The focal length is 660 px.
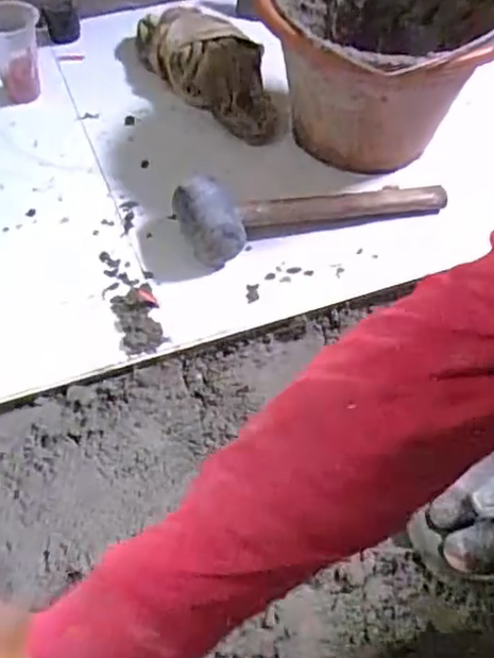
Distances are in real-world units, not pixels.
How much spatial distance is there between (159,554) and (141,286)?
1.181 ft

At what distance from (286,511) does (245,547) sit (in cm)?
2.4

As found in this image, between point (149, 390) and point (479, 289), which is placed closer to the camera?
point (479, 289)

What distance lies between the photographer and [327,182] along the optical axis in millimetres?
758

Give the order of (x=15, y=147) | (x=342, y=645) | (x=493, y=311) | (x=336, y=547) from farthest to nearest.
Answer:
1. (x=15, y=147)
2. (x=342, y=645)
3. (x=336, y=547)
4. (x=493, y=311)

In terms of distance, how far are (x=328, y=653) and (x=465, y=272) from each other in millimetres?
295

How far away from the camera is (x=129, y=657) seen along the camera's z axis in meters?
0.29

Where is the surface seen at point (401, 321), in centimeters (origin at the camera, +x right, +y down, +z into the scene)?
(6.6, -0.3, 28.6)

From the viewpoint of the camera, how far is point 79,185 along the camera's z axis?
2.329 feet

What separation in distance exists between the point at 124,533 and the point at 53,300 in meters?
0.23

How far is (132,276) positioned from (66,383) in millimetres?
127

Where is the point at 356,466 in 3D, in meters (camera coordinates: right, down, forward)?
(0.047, 0.059, 0.284)

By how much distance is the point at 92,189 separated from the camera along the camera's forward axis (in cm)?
70.7

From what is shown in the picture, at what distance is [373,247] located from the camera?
2.186ft

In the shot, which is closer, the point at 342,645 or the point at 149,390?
the point at 342,645

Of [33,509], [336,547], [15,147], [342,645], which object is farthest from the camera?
[15,147]

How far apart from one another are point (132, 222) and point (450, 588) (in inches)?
17.45

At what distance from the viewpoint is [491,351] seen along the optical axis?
0.886 ft

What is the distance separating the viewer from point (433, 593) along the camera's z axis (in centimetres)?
47.8

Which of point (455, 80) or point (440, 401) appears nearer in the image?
point (440, 401)

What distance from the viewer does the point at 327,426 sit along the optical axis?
28.5 cm

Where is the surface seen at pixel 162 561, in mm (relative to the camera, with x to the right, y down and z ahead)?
(-38, 105, 295)

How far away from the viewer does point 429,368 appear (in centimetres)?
27.6
